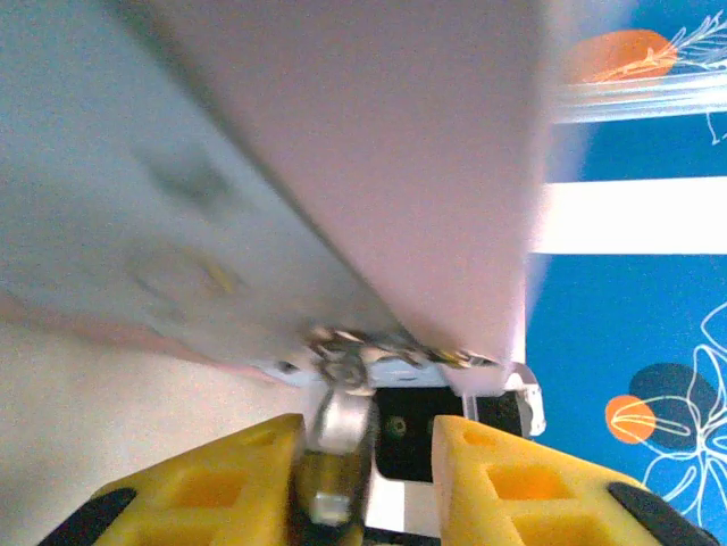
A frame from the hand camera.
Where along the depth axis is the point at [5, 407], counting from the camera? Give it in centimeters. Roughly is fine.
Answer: Roughly 7 cm from the viewpoint.
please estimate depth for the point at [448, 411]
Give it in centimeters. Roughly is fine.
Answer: I'd estimate 18 cm.
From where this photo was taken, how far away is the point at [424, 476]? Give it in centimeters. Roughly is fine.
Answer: It's 18 cm away.
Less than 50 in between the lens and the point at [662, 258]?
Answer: yes
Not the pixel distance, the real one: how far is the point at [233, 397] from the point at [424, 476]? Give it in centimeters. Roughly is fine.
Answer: My estimate is 8 cm.
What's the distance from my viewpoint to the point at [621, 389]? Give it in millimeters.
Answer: Close to 606 mm.
